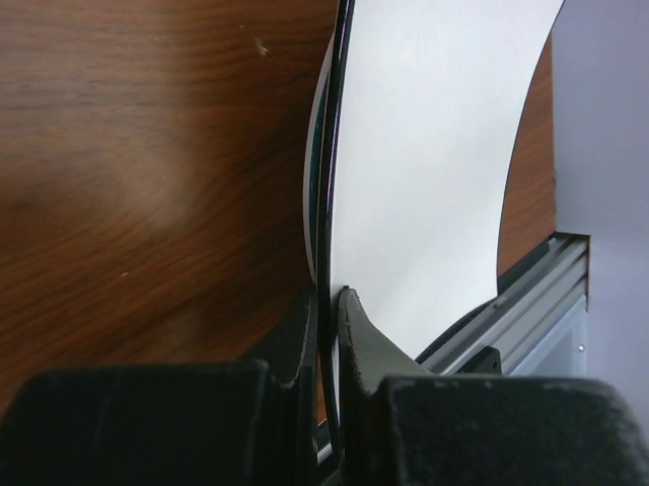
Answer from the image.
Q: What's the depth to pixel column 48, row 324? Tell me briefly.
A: Somewhere near 5.7 in.
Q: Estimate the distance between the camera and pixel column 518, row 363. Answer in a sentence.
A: That's 15.2 in.
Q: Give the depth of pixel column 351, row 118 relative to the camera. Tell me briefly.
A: Estimated at 5.5 in.
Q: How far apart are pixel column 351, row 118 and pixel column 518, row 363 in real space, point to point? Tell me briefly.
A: Estimated: 13.5 in.
